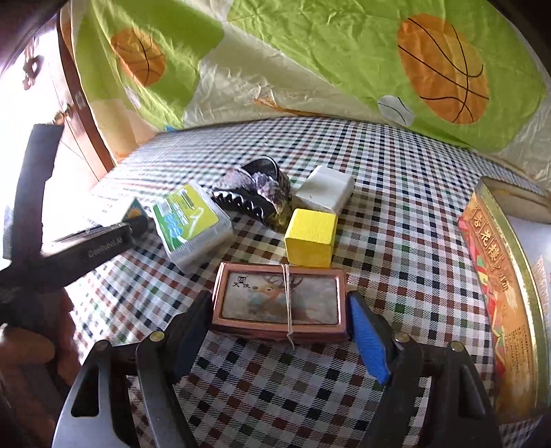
1. If you stretched a string from the yellow block at pixel (310, 237) straight to the copper card tin at pixel (280, 298), how long would it be? Measure in millimeters. Reply in plain English.
The straight-line distance between the yellow block at pixel (310, 237) and the copper card tin at pixel (280, 298) is 39mm.
2. Relative to the camera, is the copper card tin at pixel (280, 298) nearer than the surface at (388, 120)? Write 1 for yes and 0 for no.
1
3. How far away from the viewer does the yellow block at pixel (310, 237) sit? Measure in millimeters. Reply in plain English.
In camera coordinates, the yellow block at pixel (310, 237) has a depth of 122mm.
